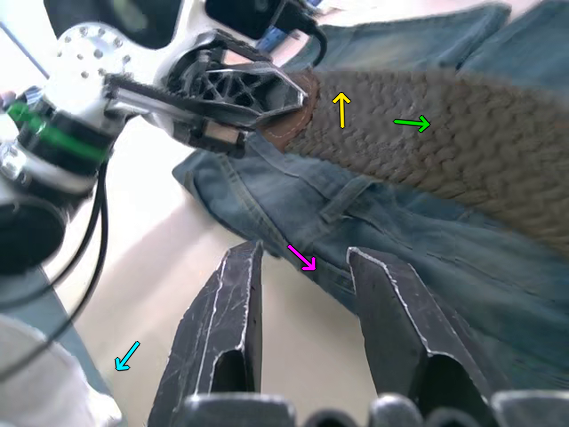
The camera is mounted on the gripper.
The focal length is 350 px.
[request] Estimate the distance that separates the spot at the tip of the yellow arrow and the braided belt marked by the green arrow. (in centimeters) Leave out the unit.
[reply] 4
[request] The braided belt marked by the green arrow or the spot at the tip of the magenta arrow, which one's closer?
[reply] braided belt marked by the green arrow
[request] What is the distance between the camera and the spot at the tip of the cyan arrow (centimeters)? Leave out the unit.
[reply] 26
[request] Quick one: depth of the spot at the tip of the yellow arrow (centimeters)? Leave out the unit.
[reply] 15
